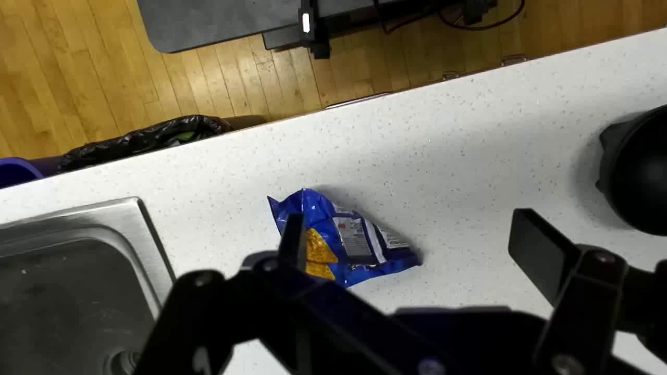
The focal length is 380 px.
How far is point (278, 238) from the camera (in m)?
0.439
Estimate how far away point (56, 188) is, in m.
0.442
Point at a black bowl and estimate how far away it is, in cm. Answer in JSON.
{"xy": [633, 165], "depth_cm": 37.9}
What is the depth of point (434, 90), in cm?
38.6
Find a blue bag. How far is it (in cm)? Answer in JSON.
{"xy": [373, 254], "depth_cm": 38.4}
